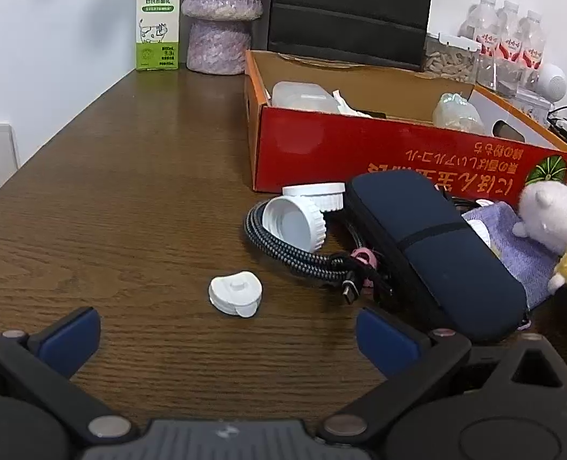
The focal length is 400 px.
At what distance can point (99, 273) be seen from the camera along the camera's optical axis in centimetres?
22.2

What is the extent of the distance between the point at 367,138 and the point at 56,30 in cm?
70.9

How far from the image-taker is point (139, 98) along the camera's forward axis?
48.9 cm

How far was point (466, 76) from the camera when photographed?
24.78 inches

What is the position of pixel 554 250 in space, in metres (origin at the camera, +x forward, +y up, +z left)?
(0.265, -0.018, -0.215)

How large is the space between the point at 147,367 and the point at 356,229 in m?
0.153

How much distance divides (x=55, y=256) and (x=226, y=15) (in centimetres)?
48.1

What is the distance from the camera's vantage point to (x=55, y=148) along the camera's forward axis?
0.344 meters

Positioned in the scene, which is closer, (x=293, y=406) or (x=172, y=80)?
(x=293, y=406)

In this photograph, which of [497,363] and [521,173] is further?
[521,173]

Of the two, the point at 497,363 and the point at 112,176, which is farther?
the point at 112,176

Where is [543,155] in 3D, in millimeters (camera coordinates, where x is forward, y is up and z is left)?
(322, 66, -251)

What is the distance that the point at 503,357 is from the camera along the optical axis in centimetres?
8.6

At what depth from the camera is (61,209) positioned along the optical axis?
267mm

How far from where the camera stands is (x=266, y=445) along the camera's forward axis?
0.187ft

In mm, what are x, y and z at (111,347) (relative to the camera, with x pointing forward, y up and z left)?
(183, -60, 84)

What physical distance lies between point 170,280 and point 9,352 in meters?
0.152

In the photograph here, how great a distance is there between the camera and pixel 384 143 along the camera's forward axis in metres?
0.299

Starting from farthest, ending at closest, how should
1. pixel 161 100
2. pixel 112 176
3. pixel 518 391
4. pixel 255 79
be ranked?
pixel 161 100 > pixel 255 79 > pixel 112 176 > pixel 518 391

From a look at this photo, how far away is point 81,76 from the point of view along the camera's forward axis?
0.711 m

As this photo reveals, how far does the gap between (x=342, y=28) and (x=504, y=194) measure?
15.28 inches

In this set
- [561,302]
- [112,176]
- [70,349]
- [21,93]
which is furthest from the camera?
[21,93]

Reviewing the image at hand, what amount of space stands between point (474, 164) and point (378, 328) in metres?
0.251
